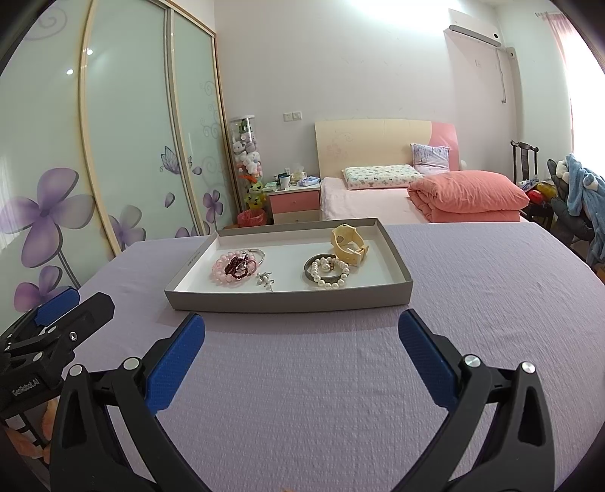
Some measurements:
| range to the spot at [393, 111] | 1876 mm. |
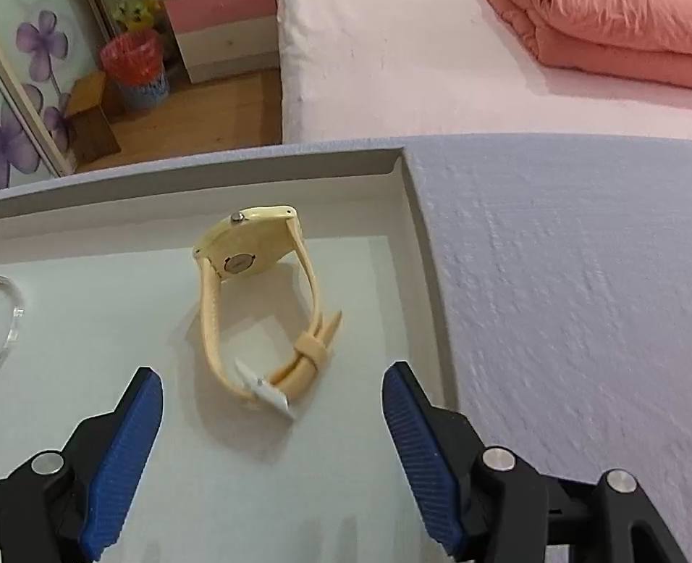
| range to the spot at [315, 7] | 1083 mm. |
